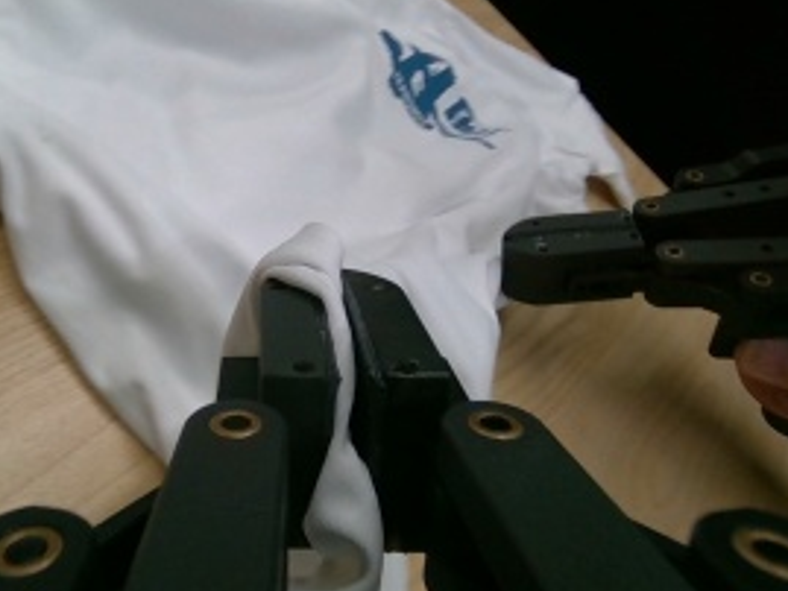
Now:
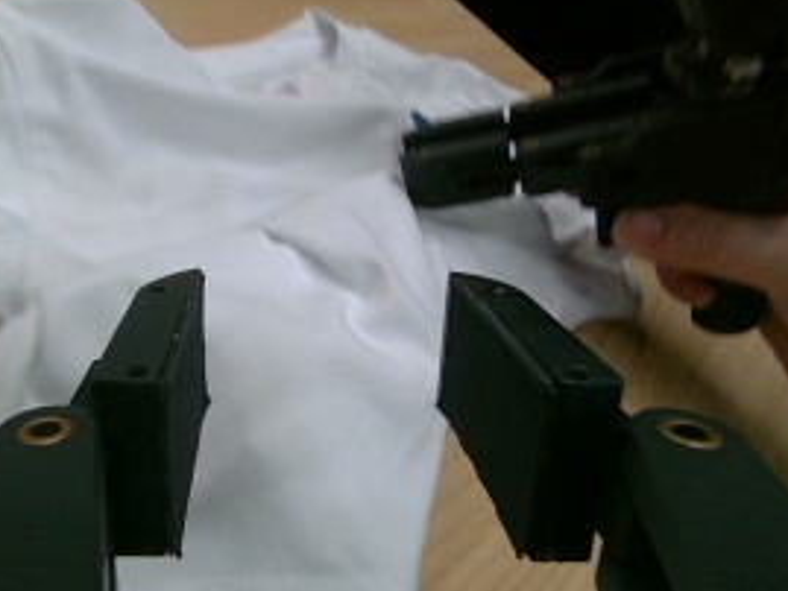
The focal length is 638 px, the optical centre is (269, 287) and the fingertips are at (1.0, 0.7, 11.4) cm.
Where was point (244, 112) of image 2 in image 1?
[218, 5]
